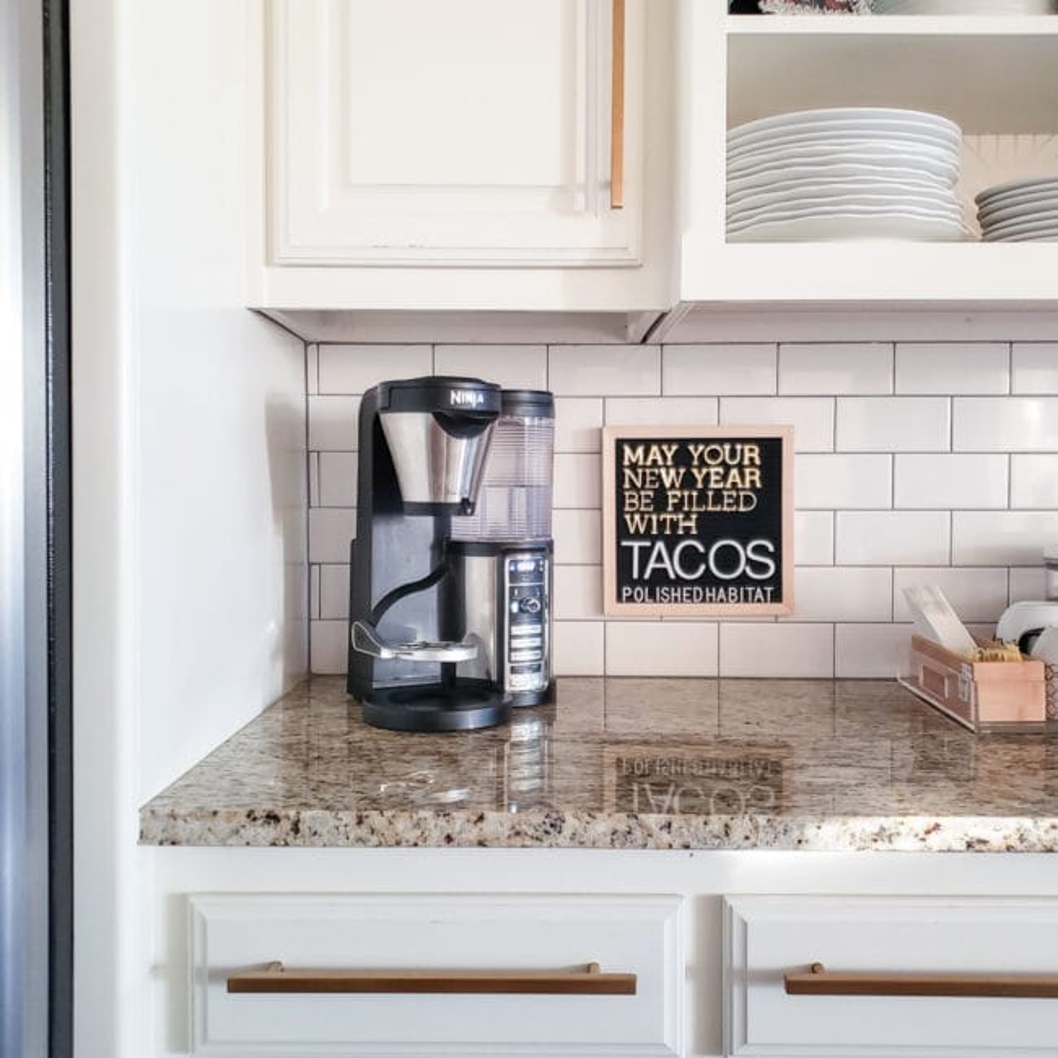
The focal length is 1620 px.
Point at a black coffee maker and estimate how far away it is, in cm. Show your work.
Location: (415, 555)
Edge pixels: (415, 728), (422, 380)
Span in the image = sqrt((422 - 415)^2 + (728 - 380)^2) = 348 px
Real span: about 37.7 cm
Distance = focal length * real span / span in the image = 1620 * 37.7 / 348 = 175.5 cm
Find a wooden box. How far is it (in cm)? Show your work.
Location: (977, 687)
Edge pixels: (904, 666), (1045, 707)
Span in the image = sqrt((1045 - 904)^2 + (707 - 666)^2) = 147 px
Real span: about 15.4 cm
Distance = focal length * real span / span in the image = 1620 * 15.4 / 147 = 169.7 cm
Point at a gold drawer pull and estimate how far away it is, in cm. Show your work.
Location: (433, 982)
Edge pixels: (228, 982), (635, 982)
Span in the image = 635 - 228 = 407 px
Real span: about 35.2 cm
Distance = focal length * real span / span in the image = 1620 * 35.2 / 407 = 140.1 cm
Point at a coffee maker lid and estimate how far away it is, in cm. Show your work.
Location: (440, 394)
Edge pixels: (378, 394), (498, 396)
Span in the image = sqrt((498 - 378)^2 + (396 - 394)^2) = 120 px
Real span: about 12.4 cm
Distance = focal length * real span / span in the image = 1620 * 12.4 / 120 = 167.4 cm
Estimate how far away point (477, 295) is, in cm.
170.5
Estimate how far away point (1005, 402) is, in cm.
195.3
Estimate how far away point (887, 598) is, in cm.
197.4
